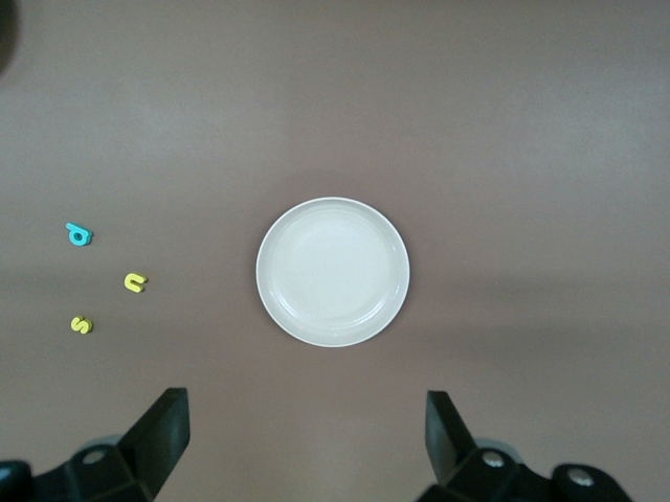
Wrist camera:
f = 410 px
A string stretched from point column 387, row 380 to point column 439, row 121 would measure 0.355 m.
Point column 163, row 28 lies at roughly 0.503 m from the camera.
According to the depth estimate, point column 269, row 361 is 0.569 m from the camera.
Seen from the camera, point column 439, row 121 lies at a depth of 0.513 m.
